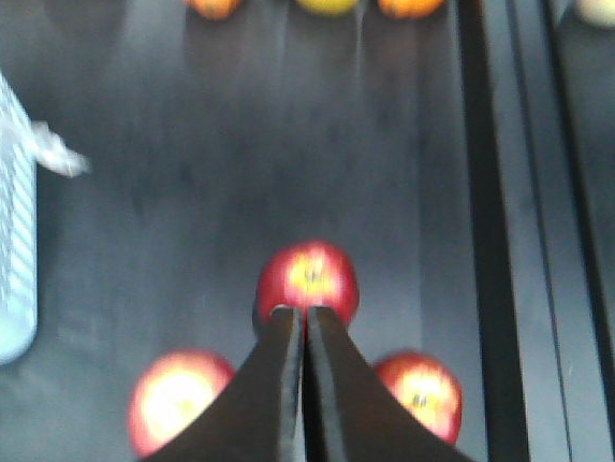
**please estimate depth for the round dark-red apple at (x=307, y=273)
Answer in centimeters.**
36.0 centimeters

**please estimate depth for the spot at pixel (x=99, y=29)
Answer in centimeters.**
55.5 centimeters

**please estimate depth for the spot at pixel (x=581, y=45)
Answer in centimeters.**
56.4 centimeters

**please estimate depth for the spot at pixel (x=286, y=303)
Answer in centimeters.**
35.9 centimeters

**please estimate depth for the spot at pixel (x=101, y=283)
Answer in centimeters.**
43.2 centimeters

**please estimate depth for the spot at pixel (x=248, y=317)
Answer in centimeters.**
42.5 centimeters

